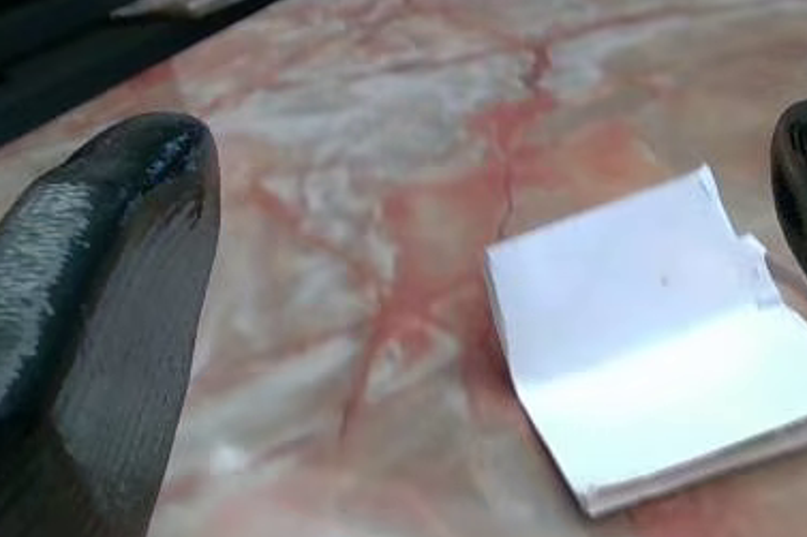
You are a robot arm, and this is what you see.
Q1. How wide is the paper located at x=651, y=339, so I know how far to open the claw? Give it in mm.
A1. My estimate is 92 millimetres.

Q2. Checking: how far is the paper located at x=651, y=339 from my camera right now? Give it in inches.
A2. I'd estimate 10.8 inches.

